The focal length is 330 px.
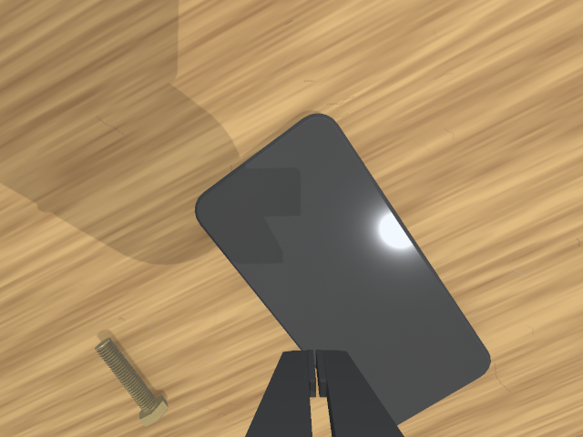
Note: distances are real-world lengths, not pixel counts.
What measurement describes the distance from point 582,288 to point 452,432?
0.331 ft

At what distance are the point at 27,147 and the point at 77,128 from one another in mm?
24

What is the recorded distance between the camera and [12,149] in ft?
0.47

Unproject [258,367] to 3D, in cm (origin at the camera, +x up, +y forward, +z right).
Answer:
(-7.7, 16.8, -1.7)

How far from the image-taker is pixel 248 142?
0.14 m

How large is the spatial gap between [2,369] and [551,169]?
11.18 inches

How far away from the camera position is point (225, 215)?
5.61 inches

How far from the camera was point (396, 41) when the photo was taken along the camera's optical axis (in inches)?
5.33

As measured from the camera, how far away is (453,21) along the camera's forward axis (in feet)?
0.44

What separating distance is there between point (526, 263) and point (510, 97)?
3.06 inches

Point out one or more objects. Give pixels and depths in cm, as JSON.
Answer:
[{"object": "bolt", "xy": [133, 383], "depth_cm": 16.0}, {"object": "phone", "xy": [342, 267], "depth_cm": 14.8}]

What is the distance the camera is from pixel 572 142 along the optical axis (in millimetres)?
145

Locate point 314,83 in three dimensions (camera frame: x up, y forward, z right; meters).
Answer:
(0.057, 0.139, 0.010)

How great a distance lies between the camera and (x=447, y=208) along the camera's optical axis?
151mm

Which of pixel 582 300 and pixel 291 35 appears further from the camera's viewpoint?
pixel 582 300

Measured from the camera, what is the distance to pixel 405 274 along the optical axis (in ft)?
0.49

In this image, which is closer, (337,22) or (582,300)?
(337,22)
